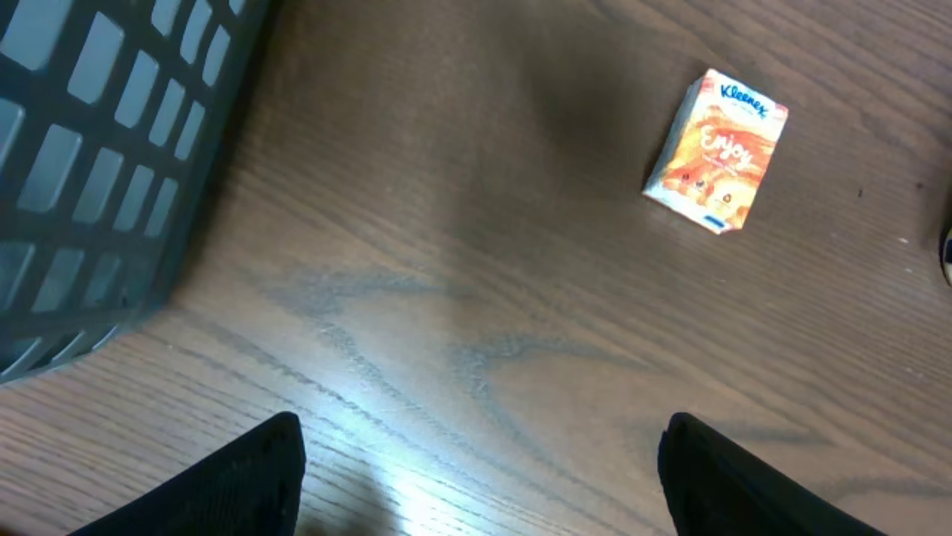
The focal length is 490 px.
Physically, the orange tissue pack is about 7.5 centimeters in length.
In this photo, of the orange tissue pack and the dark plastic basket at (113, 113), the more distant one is the orange tissue pack.
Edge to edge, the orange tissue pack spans 5.3 centimeters.
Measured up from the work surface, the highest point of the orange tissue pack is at 3.1 centimeters.
